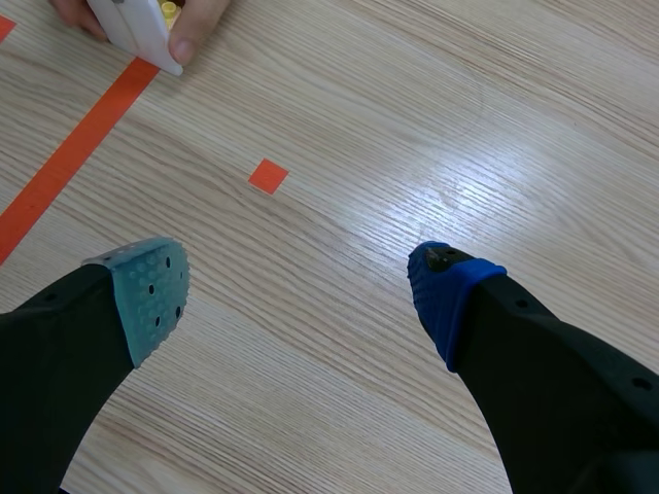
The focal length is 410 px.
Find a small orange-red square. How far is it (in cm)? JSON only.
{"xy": [269, 175], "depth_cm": 27.2}
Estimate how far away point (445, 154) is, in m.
0.289
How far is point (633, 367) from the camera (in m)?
0.067
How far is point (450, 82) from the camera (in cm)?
30.9
